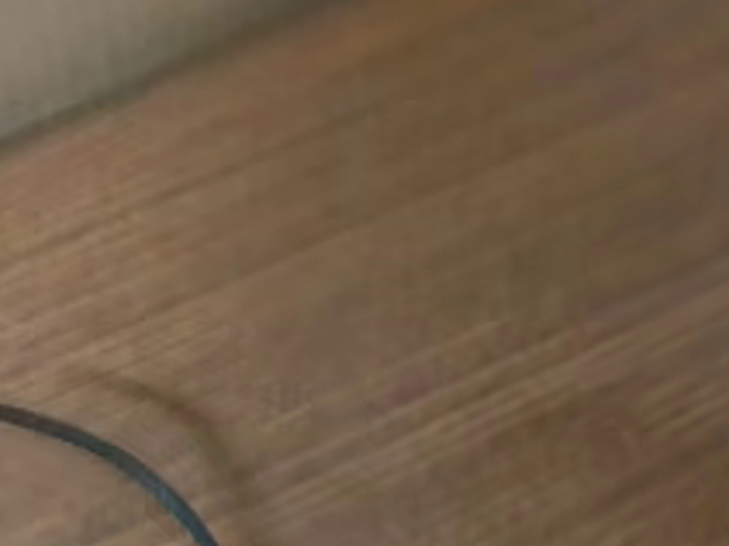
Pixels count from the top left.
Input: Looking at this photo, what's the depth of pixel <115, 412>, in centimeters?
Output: 26.2
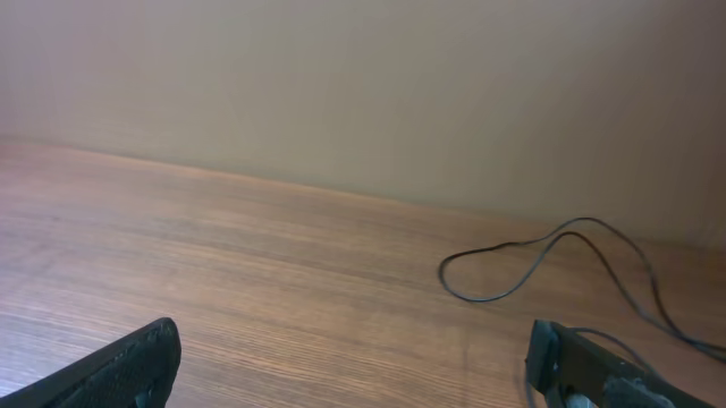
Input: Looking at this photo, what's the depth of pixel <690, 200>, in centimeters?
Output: 57.7
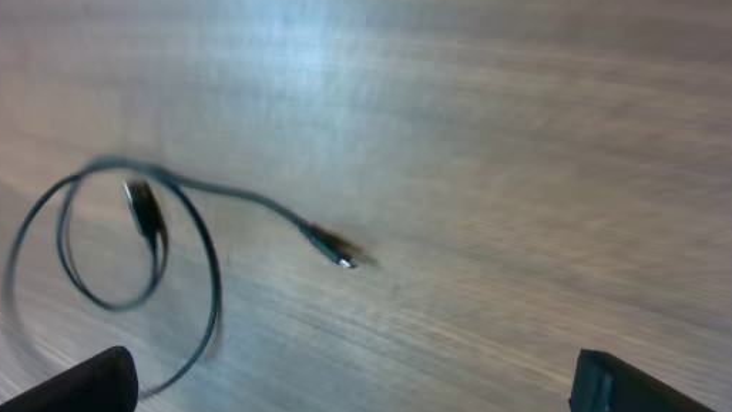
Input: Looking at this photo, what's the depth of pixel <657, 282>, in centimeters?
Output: 19.3
